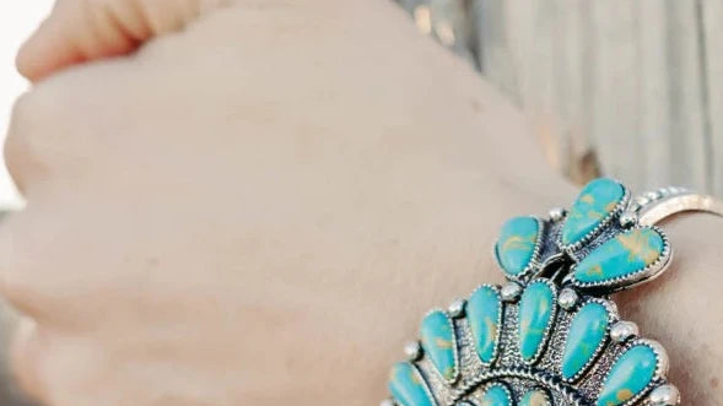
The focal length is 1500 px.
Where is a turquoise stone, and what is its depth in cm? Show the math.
Pixel: (620, 256)
Edges: (572, 277), (663, 237)
Size in pixels = sqrt((663 - 572)^2 + (277 - 237)^2) = 99 px
Actual size: about 1.5 cm
Depth = focal length * actual size / size in pixels = 1500 * 1.5 / 99 = 22.7 cm
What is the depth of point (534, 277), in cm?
23.7
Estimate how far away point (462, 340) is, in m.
0.24
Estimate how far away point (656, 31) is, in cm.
29.3
